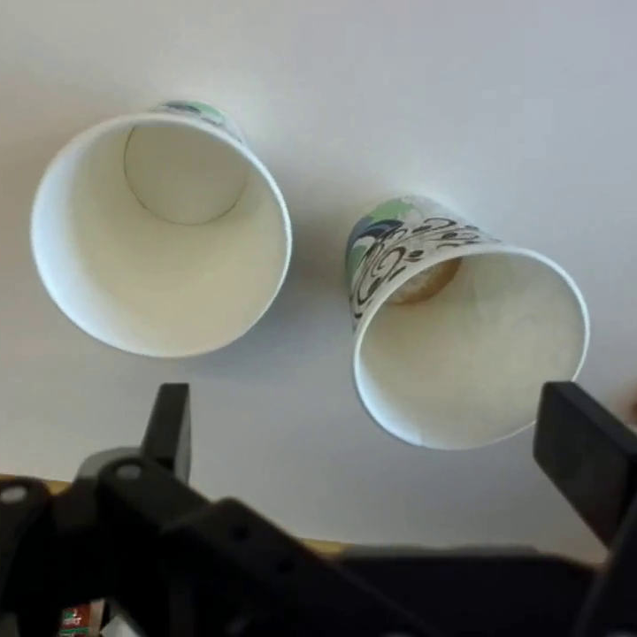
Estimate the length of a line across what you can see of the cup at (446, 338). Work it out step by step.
Actual size ≈ 8.4 cm
Opposite edges: (398, 436), (496, 238)
Apparent size = sqrt((496 - 398)^2 + (436 - 238)^2) = 221 px
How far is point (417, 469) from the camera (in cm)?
41.9
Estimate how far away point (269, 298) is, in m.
0.23
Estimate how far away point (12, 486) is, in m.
0.11
